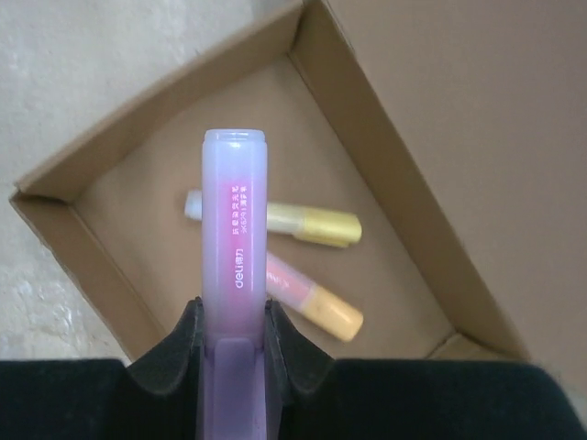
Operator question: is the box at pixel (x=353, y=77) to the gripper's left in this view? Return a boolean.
False
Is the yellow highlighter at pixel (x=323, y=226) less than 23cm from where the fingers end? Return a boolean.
True
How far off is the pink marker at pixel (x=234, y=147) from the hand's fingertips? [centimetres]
5.4
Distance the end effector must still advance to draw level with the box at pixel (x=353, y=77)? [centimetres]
13.7
